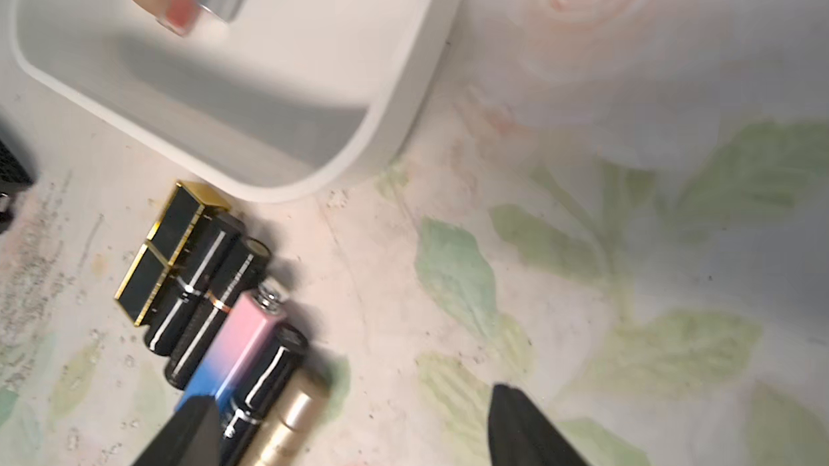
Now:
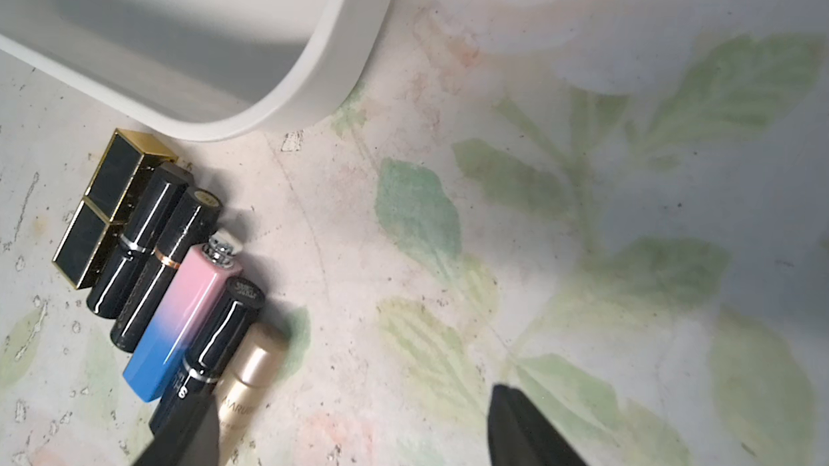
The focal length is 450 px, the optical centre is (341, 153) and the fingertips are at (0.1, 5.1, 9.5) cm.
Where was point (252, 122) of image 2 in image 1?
[315, 186]
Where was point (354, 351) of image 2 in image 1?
[392, 402]
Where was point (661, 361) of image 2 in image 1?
[695, 431]
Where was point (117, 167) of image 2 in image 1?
[178, 215]
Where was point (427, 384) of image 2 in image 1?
[462, 439]
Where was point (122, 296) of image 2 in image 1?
[175, 335]
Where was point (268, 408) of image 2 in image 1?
[307, 452]
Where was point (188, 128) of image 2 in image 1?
[256, 191]
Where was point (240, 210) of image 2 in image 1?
[287, 260]
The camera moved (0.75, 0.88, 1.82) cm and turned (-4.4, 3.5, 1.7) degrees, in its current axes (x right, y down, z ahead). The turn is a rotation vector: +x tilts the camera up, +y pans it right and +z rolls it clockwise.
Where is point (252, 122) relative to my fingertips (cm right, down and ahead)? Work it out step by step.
Same point in image 1: (315, 186)
Lens distortion: small, but non-square pixels can throw off triangulation
Depth ≈ 14.0 cm
Right of the camera = (x - centre x) × depth / focal length = (252 - 341) × 14.0 / 450 = -2.8 cm
Down from the camera = (y - centre y) × depth / focal length = (122 - 153) × 14.0 / 450 = -1.0 cm
From the fingertips = (right, down, depth) - fingertips = (-2.8, -1.0, 14.0) - (0.1, 5.1, 9.5) = (-2.9, -6.1, 4.5) cm
Is that point where the fingertips would close? no
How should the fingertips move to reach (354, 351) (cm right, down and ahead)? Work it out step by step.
Same point in image 1: (392, 402)
Lens distortion: small
Corrected for the turn = (392, 402) rotated by (4.4, -3.5, -1.7) degrees = (369, 356)
Parallax in x = 369 - 354 = 15 px
Pixels from centre = 369 - 341 = 28 px
Depth = (focal length × move right - pixels from centre × move ahead) / parallax = (450 × 0.75 - 28 × 1.82) / 15 = (337.5 - 50.96) / 15 = 286.54 / 15 = 19.1 cm
Right of the camera ≈ 0.5 cm
Down from the camera ≈ 7.8 cm
From the fingertips = (right, down, depth) - fingertips = (0.5, 7.8, 19.1) - (0.1, 5.1, 9.5) = (0.4, 2.7, 9.6) cm
Is that point where the fingertips would close? no
